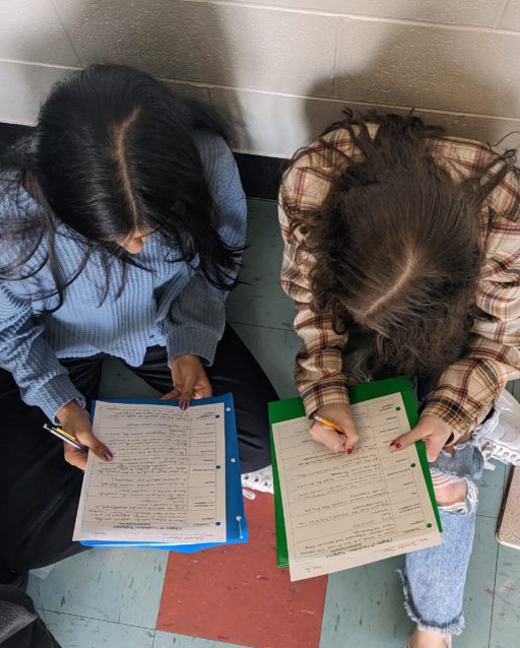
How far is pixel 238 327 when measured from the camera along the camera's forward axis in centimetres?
167

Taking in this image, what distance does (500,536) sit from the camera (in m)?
1.48

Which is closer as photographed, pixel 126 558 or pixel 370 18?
pixel 370 18

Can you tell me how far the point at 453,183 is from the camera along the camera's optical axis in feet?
3.08

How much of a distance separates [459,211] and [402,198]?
86 mm

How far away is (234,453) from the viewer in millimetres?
1262

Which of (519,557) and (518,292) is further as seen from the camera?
(519,557)

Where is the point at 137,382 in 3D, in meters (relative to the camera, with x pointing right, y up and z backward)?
(-0.31, -0.15, -1.58)

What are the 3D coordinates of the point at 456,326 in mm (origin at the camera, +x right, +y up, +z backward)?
(332, -4, -1057)

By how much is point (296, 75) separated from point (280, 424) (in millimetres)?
675

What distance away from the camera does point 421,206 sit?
2.88 feet

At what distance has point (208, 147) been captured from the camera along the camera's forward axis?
1.21 meters

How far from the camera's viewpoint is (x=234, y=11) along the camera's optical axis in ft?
3.43

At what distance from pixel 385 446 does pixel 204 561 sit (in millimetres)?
634

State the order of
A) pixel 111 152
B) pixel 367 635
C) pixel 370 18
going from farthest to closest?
pixel 367 635 → pixel 370 18 → pixel 111 152

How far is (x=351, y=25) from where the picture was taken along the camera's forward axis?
103 centimetres

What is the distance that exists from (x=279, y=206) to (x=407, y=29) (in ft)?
1.20

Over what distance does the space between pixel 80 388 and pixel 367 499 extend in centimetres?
72

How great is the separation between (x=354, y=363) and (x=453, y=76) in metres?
0.59

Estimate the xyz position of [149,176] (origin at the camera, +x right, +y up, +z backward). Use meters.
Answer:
(-0.16, 0.21, -0.89)

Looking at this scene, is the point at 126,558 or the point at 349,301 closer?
the point at 349,301

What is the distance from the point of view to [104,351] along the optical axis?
1.44 metres

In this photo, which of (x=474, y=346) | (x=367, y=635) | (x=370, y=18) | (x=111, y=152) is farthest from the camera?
(x=367, y=635)
